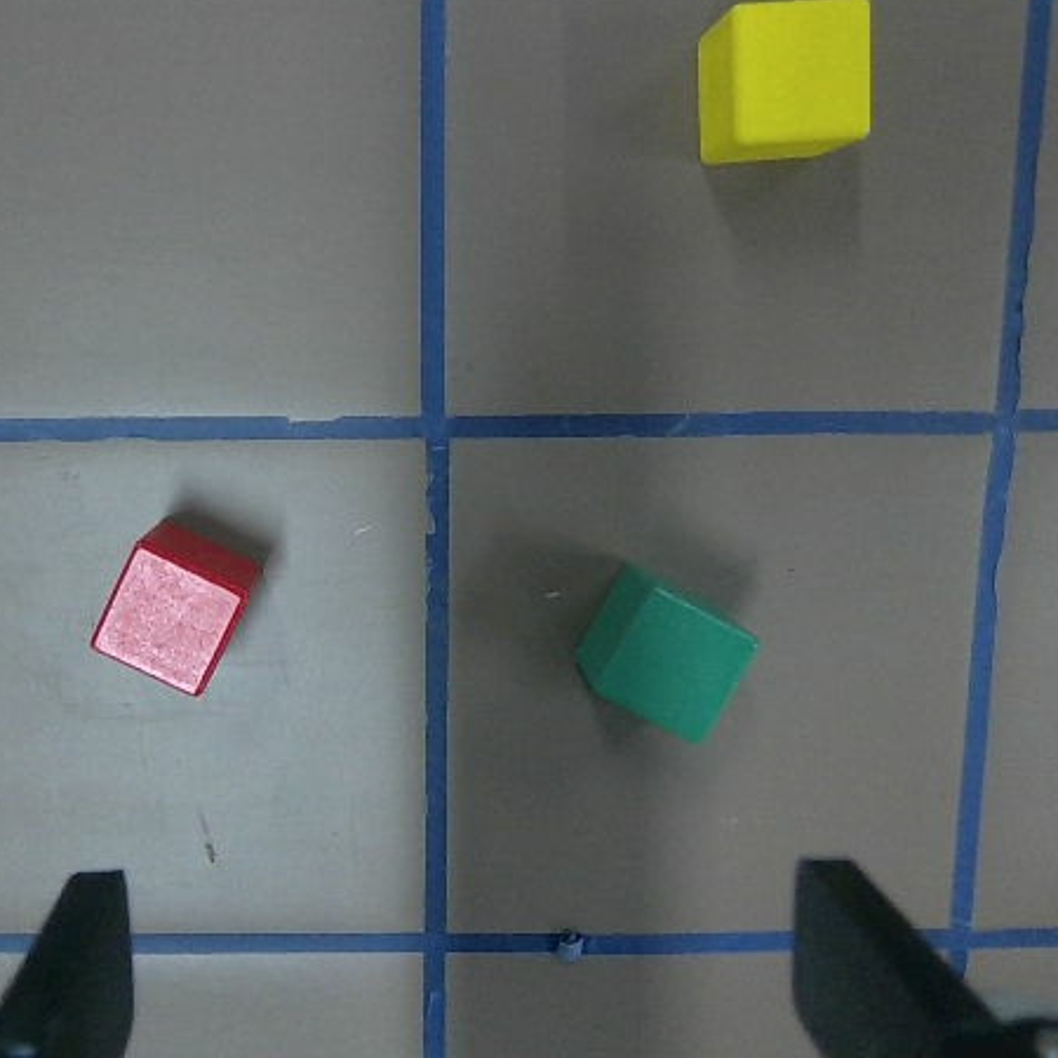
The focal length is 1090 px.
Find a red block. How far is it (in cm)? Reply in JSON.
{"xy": [182, 593], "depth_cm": 42.3}
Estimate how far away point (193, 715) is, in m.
0.487
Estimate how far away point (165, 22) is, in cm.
44.0
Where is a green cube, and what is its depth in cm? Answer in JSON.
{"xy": [661, 657], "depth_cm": 42.9}
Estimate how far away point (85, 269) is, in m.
0.456
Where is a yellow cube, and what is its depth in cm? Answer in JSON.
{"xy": [781, 64], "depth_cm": 39.5}
